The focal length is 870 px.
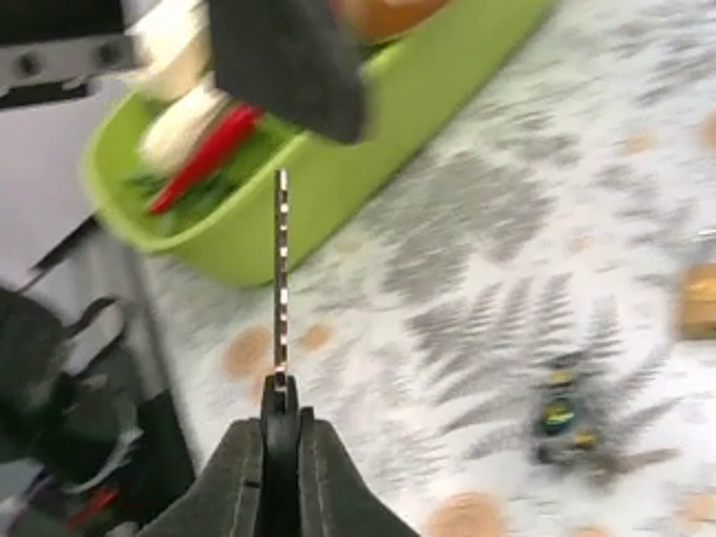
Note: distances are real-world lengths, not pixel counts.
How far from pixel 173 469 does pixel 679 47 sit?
1.234 feet

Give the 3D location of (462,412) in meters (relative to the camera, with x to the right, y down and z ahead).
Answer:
(0.050, 0.069, 0.419)

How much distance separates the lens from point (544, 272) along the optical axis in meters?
0.447

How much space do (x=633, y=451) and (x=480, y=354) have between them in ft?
0.324

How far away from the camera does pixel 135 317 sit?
655 millimetres

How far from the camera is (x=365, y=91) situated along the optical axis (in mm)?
162

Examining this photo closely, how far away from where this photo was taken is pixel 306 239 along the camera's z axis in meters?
0.557

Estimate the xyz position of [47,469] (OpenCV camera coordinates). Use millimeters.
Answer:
(-190, 123, 512)

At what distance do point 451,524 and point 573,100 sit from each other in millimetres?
264

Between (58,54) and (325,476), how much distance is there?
0.466ft

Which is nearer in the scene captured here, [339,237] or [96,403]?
[96,403]

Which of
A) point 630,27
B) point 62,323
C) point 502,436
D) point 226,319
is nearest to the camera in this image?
point 502,436

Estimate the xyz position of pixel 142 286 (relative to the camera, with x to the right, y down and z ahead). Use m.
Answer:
(-0.170, 0.014, 0.677)

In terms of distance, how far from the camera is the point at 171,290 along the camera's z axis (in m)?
0.647

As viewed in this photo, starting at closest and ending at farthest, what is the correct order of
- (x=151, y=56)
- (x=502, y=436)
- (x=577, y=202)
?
(x=502, y=436)
(x=577, y=202)
(x=151, y=56)

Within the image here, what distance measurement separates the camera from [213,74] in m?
0.214

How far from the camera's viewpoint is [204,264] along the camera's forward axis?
1.785 feet

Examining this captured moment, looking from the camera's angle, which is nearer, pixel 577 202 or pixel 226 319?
pixel 577 202

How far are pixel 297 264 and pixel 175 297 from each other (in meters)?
0.118

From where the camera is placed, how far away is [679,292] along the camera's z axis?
39.2 centimetres

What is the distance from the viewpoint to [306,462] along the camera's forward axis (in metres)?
0.118

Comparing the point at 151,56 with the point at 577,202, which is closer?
the point at 577,202

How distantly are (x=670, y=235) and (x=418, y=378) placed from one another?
13.9 centimetres
